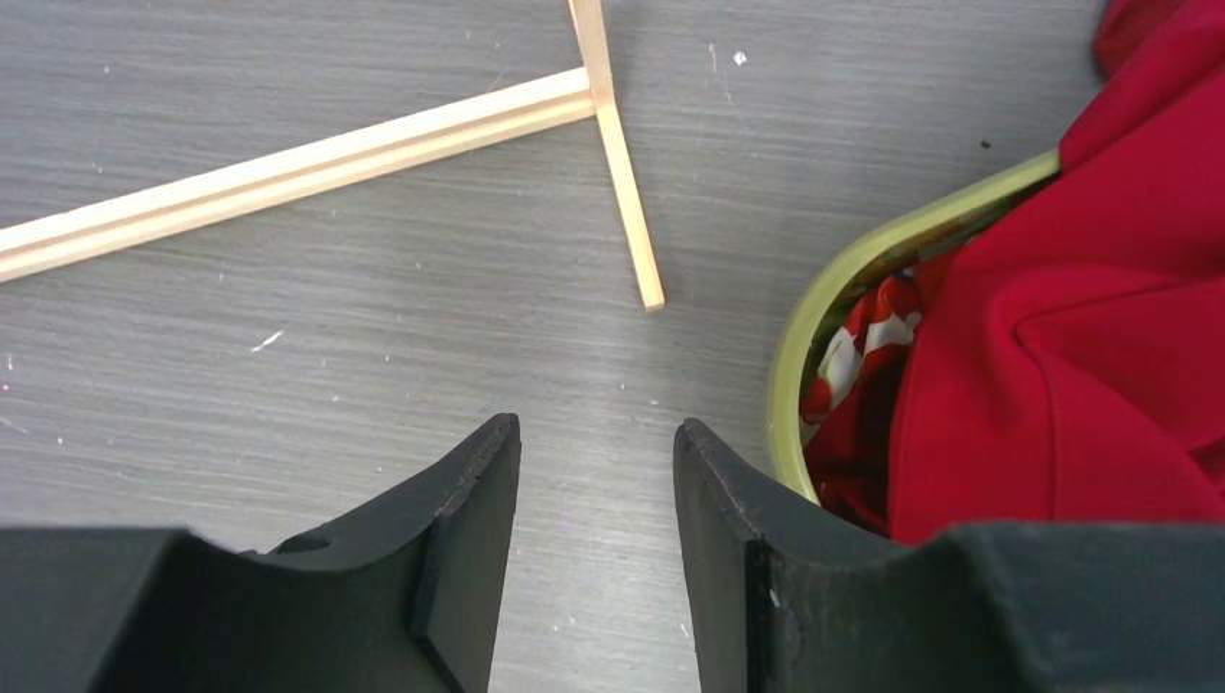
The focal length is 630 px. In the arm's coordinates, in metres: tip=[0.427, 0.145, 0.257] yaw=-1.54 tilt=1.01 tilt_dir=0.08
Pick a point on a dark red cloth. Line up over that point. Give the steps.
Dark red cloth: pixel (1061, 415)
Going straight down, the gripper lands at: (628, 435)
Offset right in the image ≈ 0.132 m
Offset up in the image ≈ 0.004 m
Image right, in the arm's axes = (cos(yaw), sin(yaw)) = (cos(-1.54), sin(-1.54)) = (0.031, -1.000)
Image up, in the arm's axes = (-sin(yaw), cos(yaw)) = (1.000, 0.031)
Move = offset right × image right + offset up × image up = 0.132 × (0.031, -1.000) + 0.004 × (1.000, 0.031) = (0.008, -0.132) m
Target = tip + move = (0.427, 0.145) + (0.008, -0.132) = (0.435, 0.013) m
Length of the move = √(0.008² + (-0.132)²) = 0.132 m
Already lined up (within 0.02 m)? 0.132 ≥ 0.02, so no
